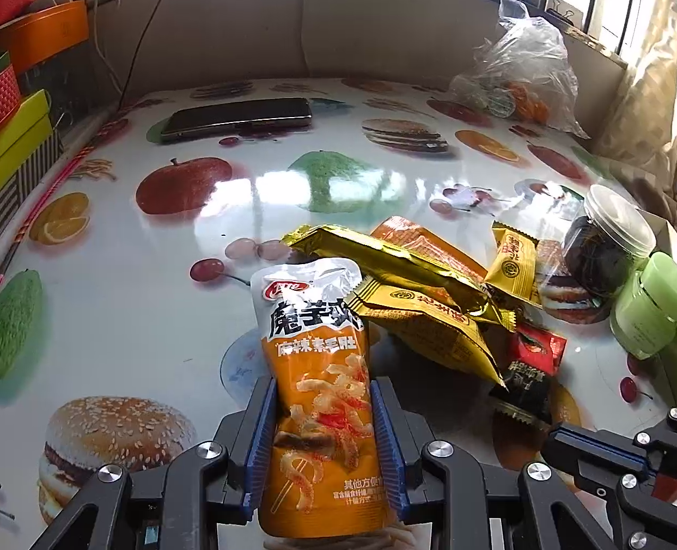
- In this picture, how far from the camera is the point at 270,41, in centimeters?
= 43.5
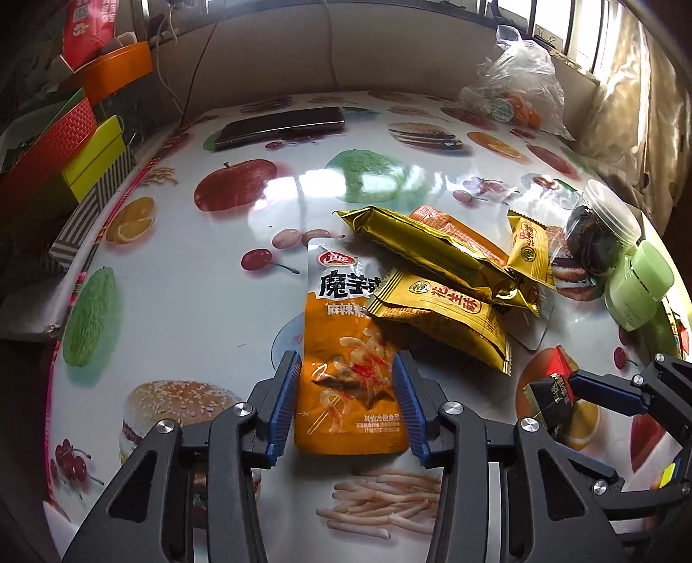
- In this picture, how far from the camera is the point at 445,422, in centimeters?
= 7.2
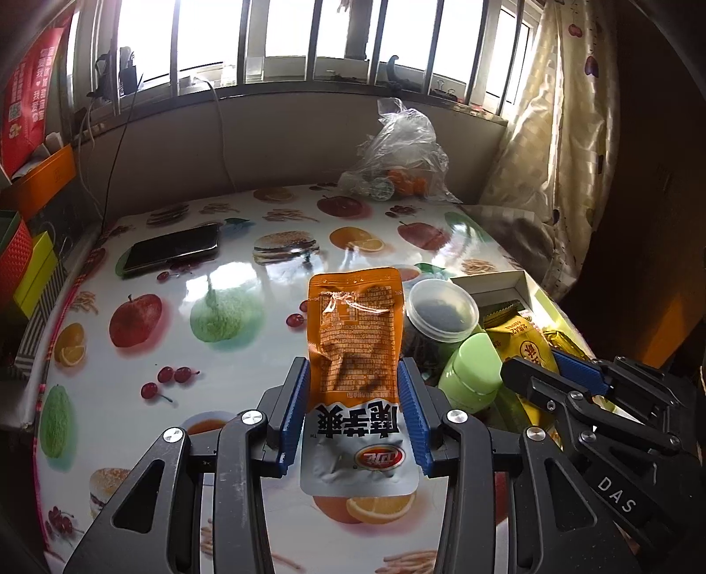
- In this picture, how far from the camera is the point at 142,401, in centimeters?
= 18.9
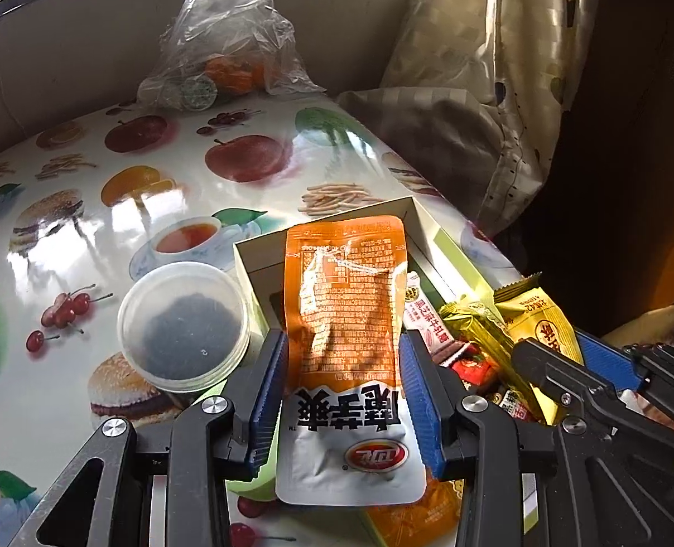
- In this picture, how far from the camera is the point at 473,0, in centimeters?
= 46.8
